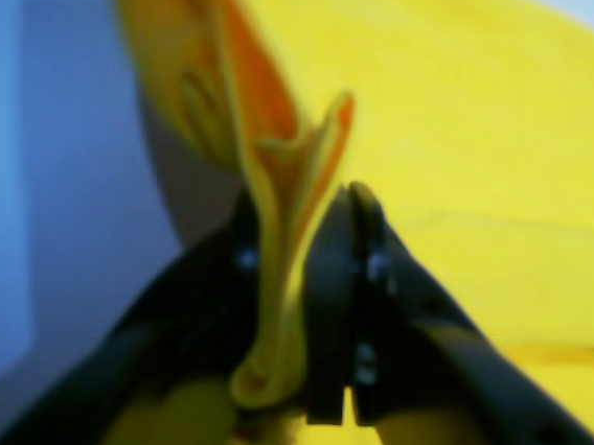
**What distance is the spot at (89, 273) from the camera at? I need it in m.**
0.149 m.

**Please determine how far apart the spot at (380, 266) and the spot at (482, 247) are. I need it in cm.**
8.9 cm.

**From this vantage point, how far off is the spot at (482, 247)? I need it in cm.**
17.0 cm.

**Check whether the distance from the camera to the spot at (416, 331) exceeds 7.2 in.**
No.

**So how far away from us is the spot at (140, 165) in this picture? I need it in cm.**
15.7 cm.

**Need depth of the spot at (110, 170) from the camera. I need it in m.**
0.155 m.

